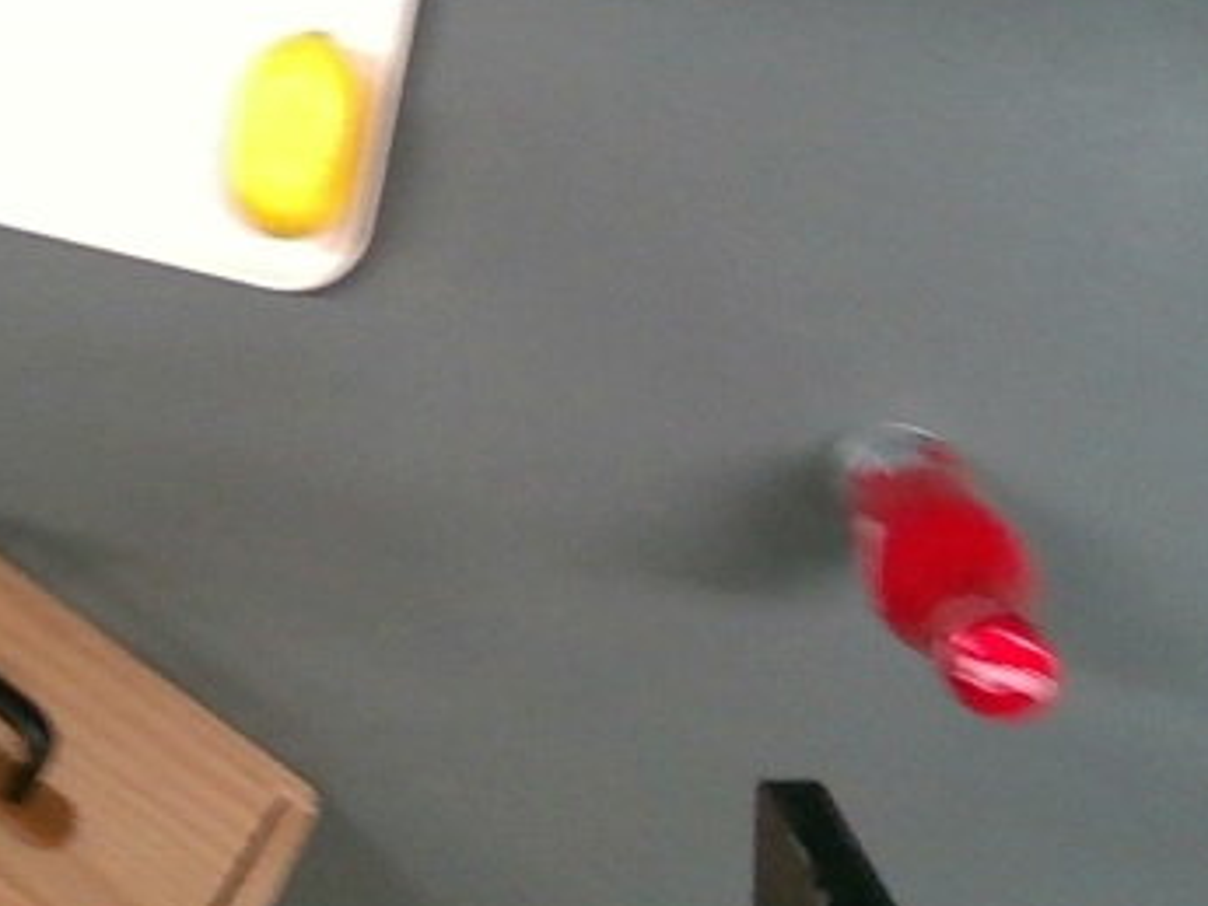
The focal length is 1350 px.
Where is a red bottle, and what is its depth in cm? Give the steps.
Location: (947, 578)
Opposite edges: (873, 601), (1029, 549)
Apparent span = √((1029 − 873)² + (601 − 549)²) = 164 px
True span ≈ 5.1 cm
Distance = focal length × true span / apparent span = 1350 × 5.1 / 164 = 42.0 cm
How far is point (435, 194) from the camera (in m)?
0.56
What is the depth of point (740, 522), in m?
0.56
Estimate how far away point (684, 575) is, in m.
0.57
